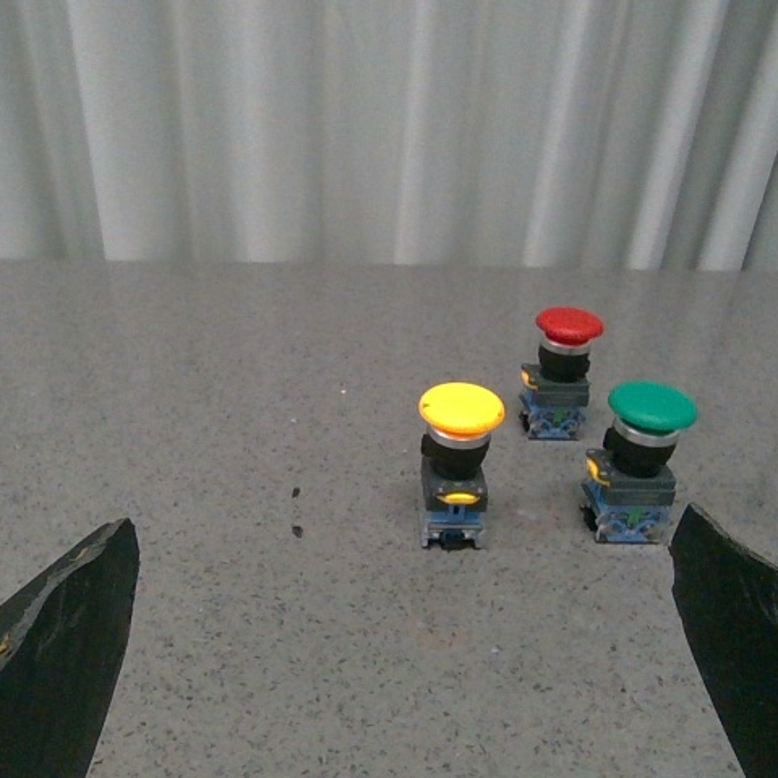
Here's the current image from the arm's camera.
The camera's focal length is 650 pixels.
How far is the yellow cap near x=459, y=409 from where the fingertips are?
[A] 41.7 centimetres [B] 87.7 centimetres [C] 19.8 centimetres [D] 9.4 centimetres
[C] 19.8 centimetres
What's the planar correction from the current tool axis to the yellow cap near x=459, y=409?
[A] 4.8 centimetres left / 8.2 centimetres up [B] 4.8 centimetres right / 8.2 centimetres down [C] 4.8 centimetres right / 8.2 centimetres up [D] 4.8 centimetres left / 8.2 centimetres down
[B] 4.8 centimetres right / 8.2 centimetres down
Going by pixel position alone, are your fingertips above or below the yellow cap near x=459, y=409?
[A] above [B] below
[B] below
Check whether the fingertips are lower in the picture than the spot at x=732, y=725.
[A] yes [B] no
[B] no
